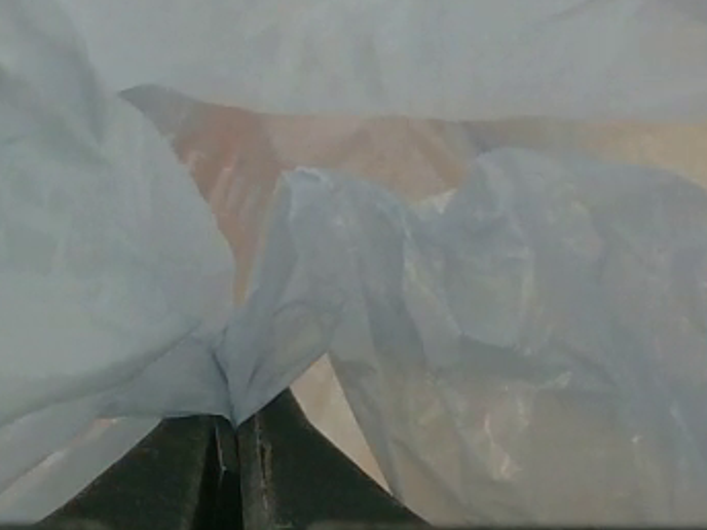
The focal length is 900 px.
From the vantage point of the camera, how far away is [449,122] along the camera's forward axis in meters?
0.136

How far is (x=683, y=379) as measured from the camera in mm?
127

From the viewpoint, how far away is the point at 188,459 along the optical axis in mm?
94

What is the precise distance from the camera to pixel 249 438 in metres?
0.103

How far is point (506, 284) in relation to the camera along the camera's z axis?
12.3 centimetres

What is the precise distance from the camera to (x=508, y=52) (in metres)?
0.139

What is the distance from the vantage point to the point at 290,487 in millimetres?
87

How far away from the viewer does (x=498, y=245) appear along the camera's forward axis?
12.4 centimetres
